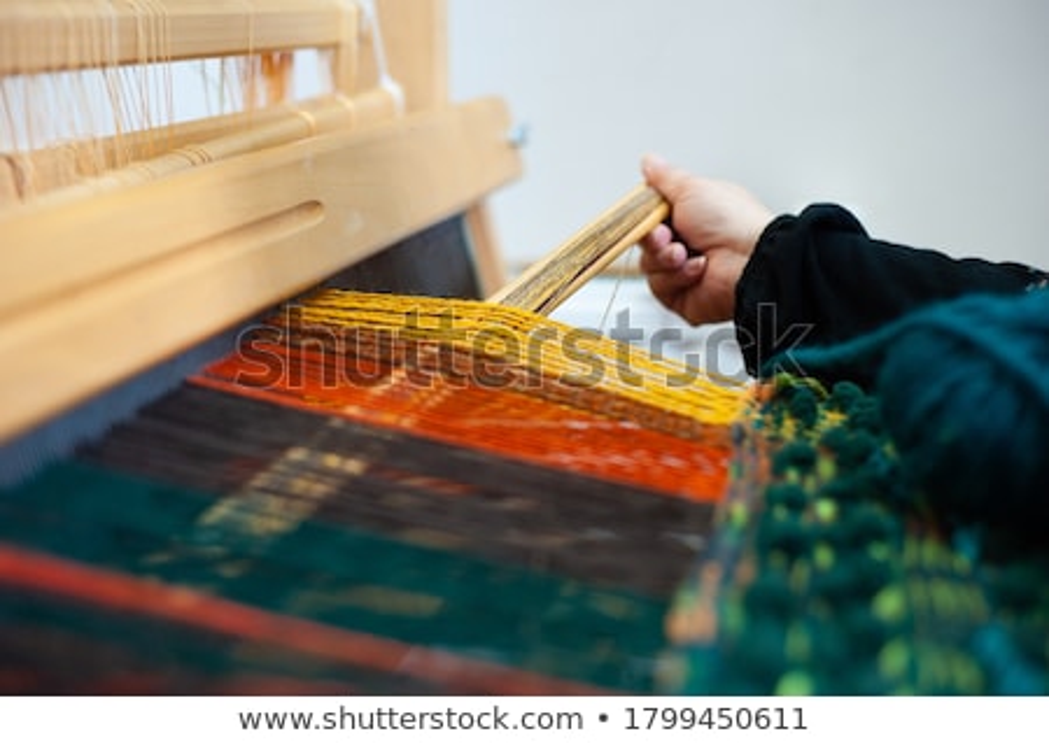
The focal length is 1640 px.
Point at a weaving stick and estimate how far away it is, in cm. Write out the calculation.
Position in the image: (586, 252)
Endpoints: (509, 306), (663, 199)
Size in pixels = sqrt((663 - 509)**2 + (306 - 199)**2) = 188 px
Physical size ~ 12.0 cm
Depth = focal length * physical size / size in pixels = 1640 * 12.0 / 188 = 104.7 cm
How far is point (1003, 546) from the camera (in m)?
0.74
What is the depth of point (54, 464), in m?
0.75
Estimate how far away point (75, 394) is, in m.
0.75
